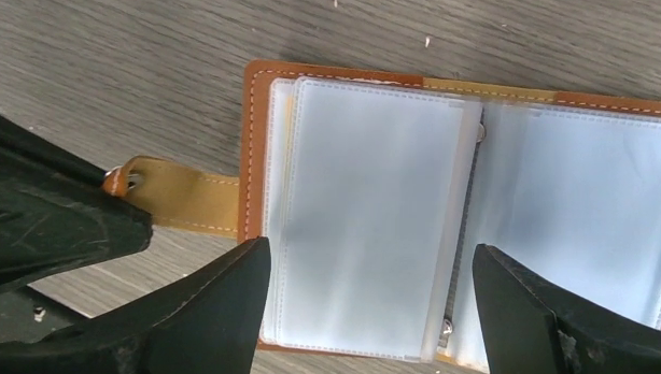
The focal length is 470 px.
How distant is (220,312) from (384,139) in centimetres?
7.2

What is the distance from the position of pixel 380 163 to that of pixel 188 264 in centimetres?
10.7

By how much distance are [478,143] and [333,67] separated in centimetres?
5.9

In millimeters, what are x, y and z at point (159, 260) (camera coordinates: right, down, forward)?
(-75, 33, 214)

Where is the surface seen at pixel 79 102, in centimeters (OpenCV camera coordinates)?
(-10.6, -3.6, 20.9)

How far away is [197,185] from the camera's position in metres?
0.154

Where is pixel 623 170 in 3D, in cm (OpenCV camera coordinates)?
(8.9, -0.5, 13.2)

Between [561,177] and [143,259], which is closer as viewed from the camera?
[561,177]

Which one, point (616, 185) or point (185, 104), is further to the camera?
point (185, 104)

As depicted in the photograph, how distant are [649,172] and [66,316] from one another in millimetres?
261

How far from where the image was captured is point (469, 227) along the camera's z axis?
15.1 centimetres

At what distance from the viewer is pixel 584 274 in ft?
0.462

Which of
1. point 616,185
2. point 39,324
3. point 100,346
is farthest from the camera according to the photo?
point 39,324

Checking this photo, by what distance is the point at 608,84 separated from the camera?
0.138 meters

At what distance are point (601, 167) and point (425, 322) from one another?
0.252 feet

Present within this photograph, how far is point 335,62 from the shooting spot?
0.167 meters

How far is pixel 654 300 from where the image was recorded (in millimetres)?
137

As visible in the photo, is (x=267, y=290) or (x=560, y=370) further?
(x=267, y=290)

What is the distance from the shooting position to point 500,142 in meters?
0.143

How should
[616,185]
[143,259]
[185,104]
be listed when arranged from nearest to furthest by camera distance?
[616,185], [185,104], [143,259]

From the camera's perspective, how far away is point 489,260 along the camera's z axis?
12.5cm

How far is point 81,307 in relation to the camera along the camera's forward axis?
0.237 meters

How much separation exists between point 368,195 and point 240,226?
0.046 m
